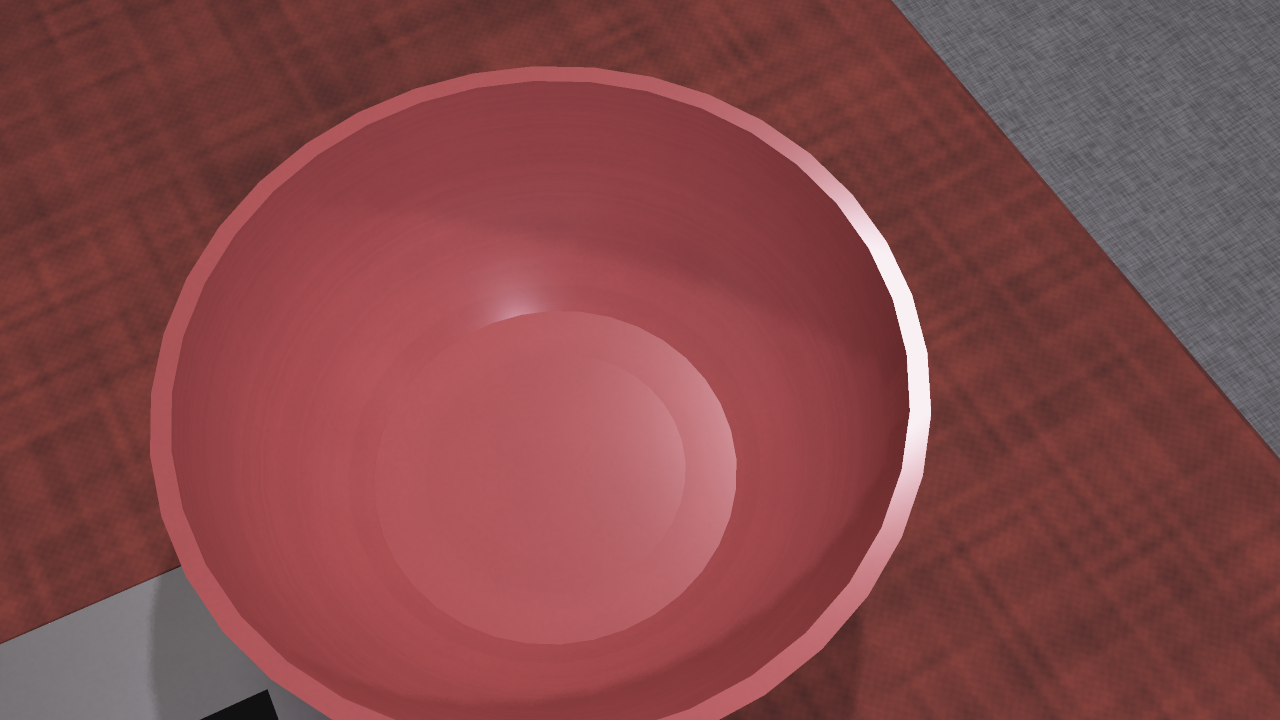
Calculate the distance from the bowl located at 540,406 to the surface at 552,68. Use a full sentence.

The surface at 552,68 lies at a distance from the bowl located at 540,406 of about 2.2 inches.

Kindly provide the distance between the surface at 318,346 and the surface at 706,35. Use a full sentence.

From the surface at 318,346 to the surface at 706,35 it is 4.1 inches.

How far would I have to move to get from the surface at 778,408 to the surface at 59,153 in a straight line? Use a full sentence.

distance from the surface at 778,408 to the surface at 59,153 is roughly 5.8 inches

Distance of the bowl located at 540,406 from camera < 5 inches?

No.

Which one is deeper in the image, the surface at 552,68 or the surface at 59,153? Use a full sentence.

Between the surface at 59,153 and the surface at 552,68, the greater distance from the camera belongs to the surface at 59,153.

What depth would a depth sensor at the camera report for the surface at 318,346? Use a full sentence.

The camera's distance to the surface at 318,346 comes out to 9.6 inches.

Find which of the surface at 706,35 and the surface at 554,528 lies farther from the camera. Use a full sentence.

For the surface at 706,35 versus the surface at 554,528, the deeper object is the surface at 706,35.

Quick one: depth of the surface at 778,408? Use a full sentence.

From the look of it, the surface at 778,408 is 9.5 inches from the camera.

